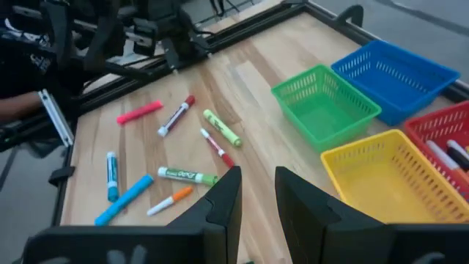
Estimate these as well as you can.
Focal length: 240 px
Sweeping upward from the bottom border of the picture, would the orange marker located at (185,191) be reached before the green marker located at (233,138)?
Yes
If the image is read out row by row starting from the top, is the green marker located at (233,138) reached before the orange marker located at (185,191)?
Yes
